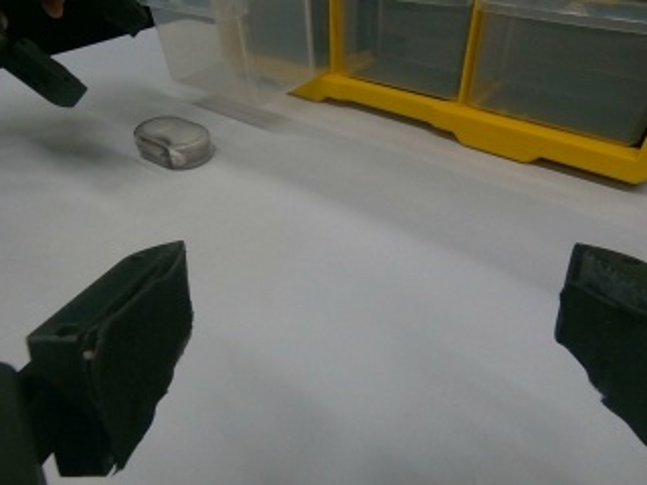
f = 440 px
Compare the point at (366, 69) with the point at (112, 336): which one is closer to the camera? the point at (112, 336)
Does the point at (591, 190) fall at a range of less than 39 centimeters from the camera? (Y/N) Y
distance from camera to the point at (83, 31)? ~66.0 centimeters
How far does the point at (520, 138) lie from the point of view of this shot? ~29.9 centimeters
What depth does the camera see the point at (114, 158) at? ~34.1 centimeters
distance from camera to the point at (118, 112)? ~40.9 centimeters
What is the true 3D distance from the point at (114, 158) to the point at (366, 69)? ~21.7 centimeters
